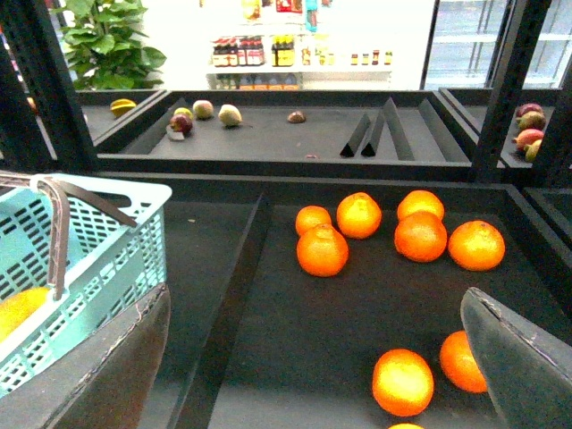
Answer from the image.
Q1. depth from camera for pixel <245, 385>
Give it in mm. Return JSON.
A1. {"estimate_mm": 515}

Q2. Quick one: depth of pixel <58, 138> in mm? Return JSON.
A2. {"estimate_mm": 880}

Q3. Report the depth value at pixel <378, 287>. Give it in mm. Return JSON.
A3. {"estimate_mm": 657}

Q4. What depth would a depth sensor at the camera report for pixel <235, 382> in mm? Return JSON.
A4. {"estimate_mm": 519}

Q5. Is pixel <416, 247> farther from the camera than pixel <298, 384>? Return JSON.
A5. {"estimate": true}

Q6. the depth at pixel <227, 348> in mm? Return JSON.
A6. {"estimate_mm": 545}

